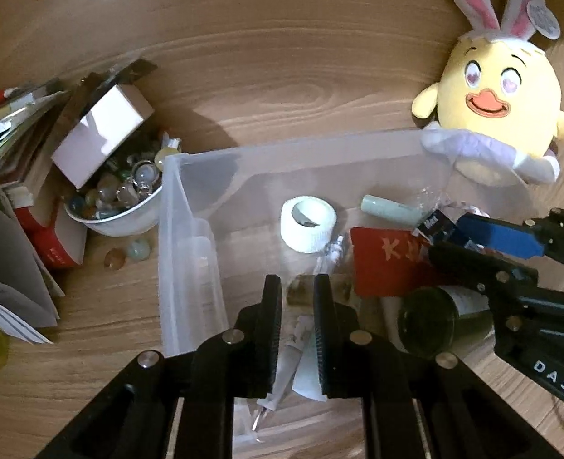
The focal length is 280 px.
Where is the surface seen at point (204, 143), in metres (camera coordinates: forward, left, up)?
(0.262, 0.078, 0.085)

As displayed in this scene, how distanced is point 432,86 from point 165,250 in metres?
0.342

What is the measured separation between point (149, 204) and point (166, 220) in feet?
0.203

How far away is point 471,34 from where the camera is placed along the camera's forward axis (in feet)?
0.631

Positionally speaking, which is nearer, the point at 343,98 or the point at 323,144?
the point at 323,144

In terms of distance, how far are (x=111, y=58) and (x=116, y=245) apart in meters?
0.160

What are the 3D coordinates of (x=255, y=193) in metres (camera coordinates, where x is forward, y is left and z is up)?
(0.198, 0.019, 0.026)

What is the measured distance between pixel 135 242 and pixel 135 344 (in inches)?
3.15

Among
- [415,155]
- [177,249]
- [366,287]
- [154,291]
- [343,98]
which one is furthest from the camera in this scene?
[343,98]

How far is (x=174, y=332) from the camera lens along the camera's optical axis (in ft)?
0.307

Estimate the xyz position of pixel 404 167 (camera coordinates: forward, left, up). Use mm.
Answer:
(221, -106, 53)

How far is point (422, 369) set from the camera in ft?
0.220

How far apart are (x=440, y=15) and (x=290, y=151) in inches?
10.35

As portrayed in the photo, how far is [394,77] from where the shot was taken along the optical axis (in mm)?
270

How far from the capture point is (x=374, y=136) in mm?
184

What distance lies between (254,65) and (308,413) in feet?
0.892

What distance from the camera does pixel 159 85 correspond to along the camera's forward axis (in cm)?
20.4

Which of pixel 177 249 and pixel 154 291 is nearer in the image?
pixel 177 249

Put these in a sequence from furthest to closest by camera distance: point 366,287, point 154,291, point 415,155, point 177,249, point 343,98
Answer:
point 343,98, point 415,155, point 154,291, point 366,287, point 177,249

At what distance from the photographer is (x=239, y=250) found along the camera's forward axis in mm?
211

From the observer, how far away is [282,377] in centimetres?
13.9

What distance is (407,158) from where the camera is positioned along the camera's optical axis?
21.3cm
